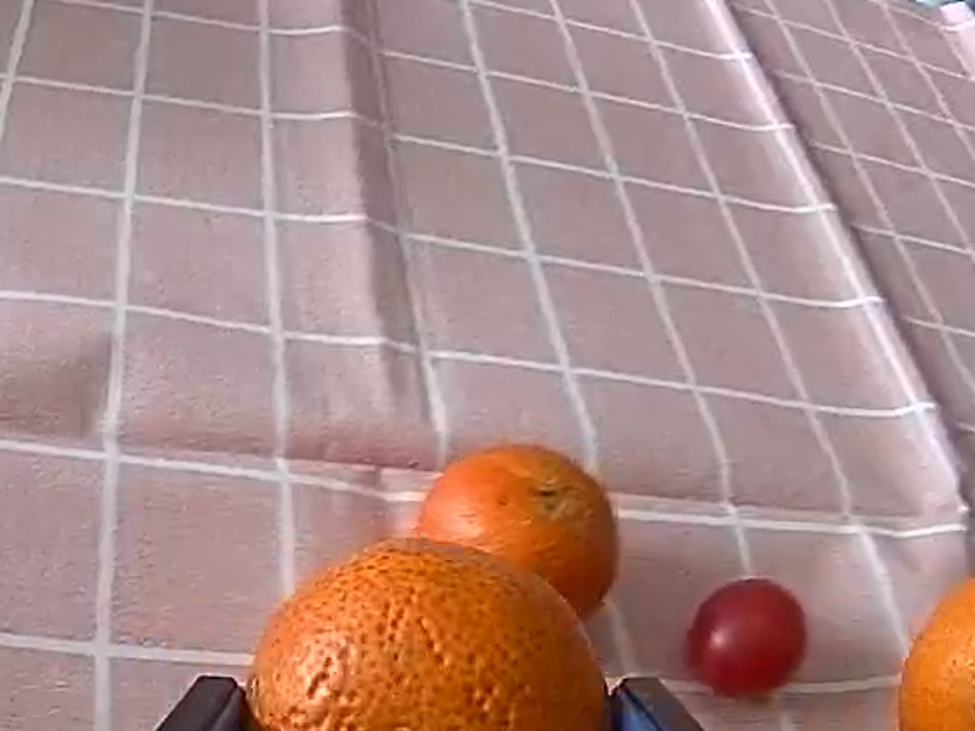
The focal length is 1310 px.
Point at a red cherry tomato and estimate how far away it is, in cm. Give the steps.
Position in the image: (745, 635)
Opposite edges: (746, 578), (746, 698)
Size in the image = 698 - 578 = 120 px
Actual size ~ 2.6 cm
Distance = focal length * actual size / size in the image = 1310 * 2.6 / 120 = 28.4 cm
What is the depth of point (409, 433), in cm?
29.6
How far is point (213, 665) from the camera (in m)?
0.244
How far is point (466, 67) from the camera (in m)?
0.415
